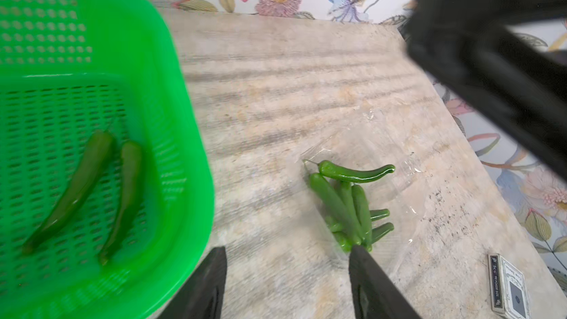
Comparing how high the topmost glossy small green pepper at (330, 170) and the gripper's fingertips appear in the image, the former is higher.
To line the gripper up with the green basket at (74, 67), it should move 23 cm left and 4 cm up.
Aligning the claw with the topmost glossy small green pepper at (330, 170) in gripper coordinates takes 5 cm right and 9 cm down.
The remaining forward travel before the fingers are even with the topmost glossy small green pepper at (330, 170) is 18 cm.
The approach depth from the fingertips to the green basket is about 18 cm.
